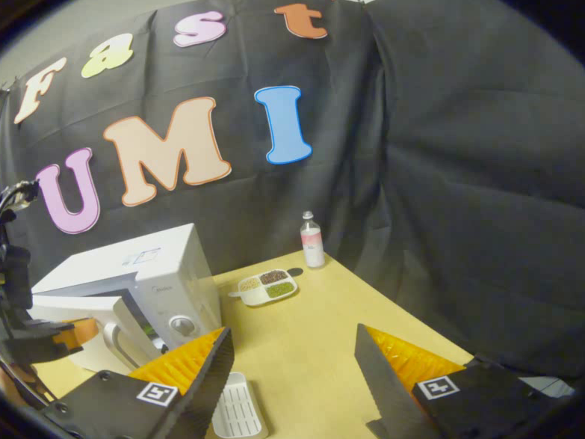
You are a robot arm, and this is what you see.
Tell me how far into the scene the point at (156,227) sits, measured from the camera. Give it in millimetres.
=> 671 millimetres
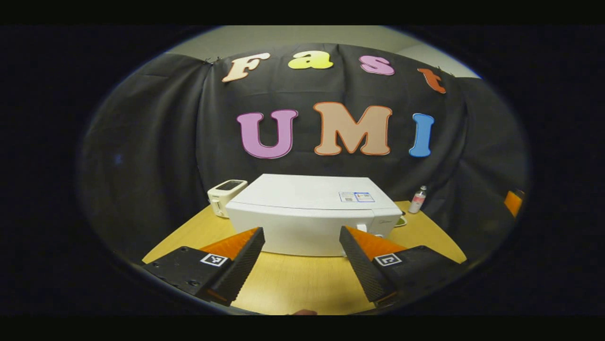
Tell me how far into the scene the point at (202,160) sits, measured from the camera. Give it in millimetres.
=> 717 millimetres
